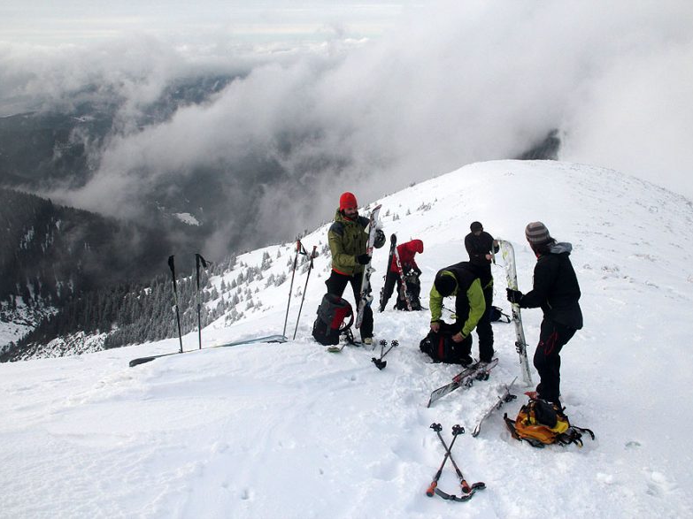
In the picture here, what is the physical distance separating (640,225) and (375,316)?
88.9ft

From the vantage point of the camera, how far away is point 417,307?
1051 cm

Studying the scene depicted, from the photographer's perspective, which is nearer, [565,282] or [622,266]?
[565,282]

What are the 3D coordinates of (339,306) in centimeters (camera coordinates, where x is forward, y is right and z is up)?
(736, -13, -89)

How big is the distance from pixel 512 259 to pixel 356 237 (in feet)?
9.18

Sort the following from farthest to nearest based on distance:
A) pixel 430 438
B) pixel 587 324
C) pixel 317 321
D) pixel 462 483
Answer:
pixel 587 324
pixel 317 321
pixel 430 438
pixel 462 483

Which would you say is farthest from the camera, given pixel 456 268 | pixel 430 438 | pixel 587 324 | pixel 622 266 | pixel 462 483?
pixel 622 266

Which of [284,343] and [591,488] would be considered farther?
[284,343]

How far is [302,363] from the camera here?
665 centimetres

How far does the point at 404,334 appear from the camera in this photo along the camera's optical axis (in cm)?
854

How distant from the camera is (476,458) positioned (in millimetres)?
4753

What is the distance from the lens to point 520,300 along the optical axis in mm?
5706

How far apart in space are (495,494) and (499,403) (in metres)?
1.71

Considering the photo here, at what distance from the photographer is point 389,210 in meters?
66.8

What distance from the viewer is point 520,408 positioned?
5482 mm

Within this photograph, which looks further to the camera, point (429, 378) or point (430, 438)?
point (429, 378)

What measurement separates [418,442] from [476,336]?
4305 mm

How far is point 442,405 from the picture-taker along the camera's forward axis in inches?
233

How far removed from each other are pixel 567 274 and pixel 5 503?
6425mm

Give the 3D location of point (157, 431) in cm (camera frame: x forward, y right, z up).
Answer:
(451, -215, -196)

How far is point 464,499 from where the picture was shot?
4.02 meters

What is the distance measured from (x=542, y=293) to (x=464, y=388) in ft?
6.67

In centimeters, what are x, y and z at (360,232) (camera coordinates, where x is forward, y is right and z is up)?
(747, 27, 52)
